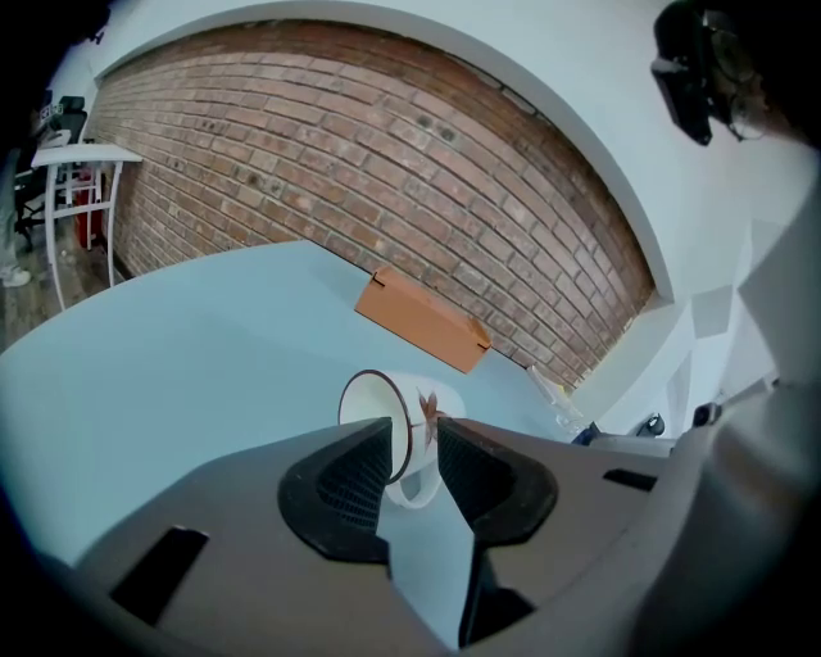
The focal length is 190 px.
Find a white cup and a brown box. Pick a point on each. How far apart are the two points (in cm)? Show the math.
White cup: pixel (412, 401), depth ≈ 11.1 cm
Brown box: pixel (391, 299), depth ≈ 30.6 cm
Difference across the image ≈ 9.3 cm
Depth difference = 30.6 − 11.1 = 19.5 cm
Distance = √(difference across the image² + depth difference²) = √(9.3² + 19.5²) = 21.6 cm
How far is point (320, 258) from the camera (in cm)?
42.4
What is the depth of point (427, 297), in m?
0.400
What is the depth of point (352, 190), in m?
0.434
